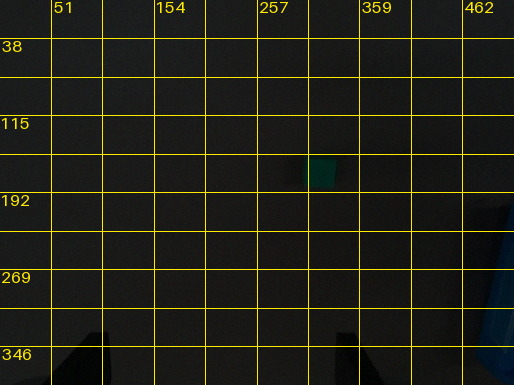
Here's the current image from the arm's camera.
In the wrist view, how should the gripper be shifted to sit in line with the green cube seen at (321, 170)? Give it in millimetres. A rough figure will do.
right by 98 millimeters, then up by 87 millimeters
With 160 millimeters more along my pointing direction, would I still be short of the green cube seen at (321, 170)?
yes
